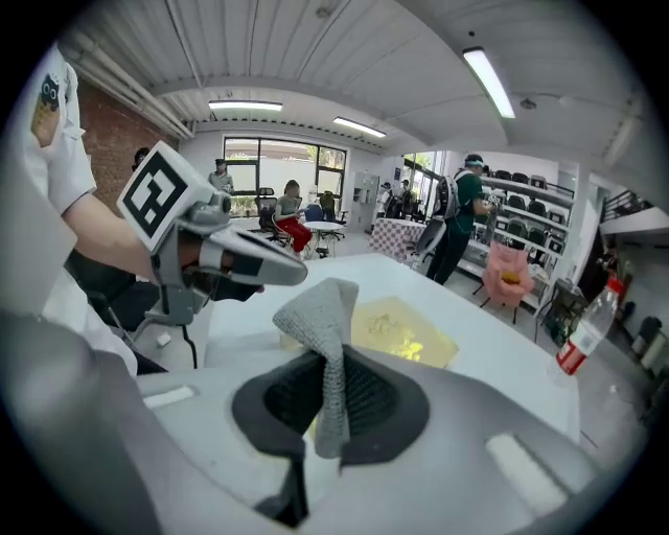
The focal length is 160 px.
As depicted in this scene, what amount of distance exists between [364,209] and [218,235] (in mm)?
5513

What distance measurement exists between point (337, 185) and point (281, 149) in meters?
2.016

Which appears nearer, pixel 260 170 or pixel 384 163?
pixel 260 170

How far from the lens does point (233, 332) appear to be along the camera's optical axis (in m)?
0.251

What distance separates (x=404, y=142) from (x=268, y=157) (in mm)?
4081

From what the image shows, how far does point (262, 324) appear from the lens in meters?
0.282

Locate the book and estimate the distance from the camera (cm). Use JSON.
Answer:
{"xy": [405, 332], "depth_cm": 22.8}

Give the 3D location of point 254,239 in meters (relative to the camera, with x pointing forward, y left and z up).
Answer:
(0.173, 0.095, 0.031)

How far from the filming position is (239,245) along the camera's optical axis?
134 mm

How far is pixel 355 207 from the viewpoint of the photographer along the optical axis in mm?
5054

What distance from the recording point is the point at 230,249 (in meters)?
0.128

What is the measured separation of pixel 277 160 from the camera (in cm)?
383.1

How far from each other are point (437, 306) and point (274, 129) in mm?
5009

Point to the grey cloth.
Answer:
(321, 308)

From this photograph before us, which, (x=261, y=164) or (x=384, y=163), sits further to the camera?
(x=384, y=163)

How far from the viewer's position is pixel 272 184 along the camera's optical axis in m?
4.024

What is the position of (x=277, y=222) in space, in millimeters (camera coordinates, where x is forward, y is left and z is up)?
(2166, 837, 642)

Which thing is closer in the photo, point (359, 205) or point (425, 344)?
point (425, 344)

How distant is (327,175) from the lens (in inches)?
179.87
